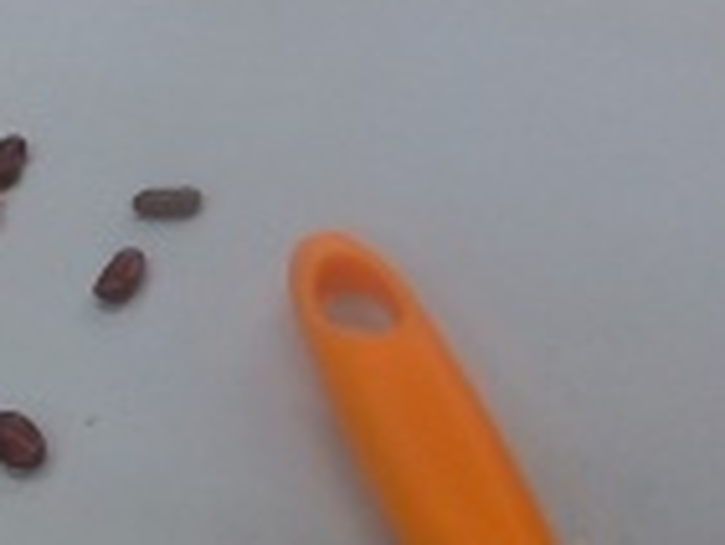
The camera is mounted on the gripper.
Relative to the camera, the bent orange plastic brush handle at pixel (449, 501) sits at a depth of 18 centimeters.
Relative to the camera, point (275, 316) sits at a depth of 23 centimeters.
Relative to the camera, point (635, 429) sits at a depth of 21 centimeters.
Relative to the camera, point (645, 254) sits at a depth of 24 centimeters.
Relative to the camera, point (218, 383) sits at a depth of 21 centimeters.
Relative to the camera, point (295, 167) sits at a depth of 27 centimeters.
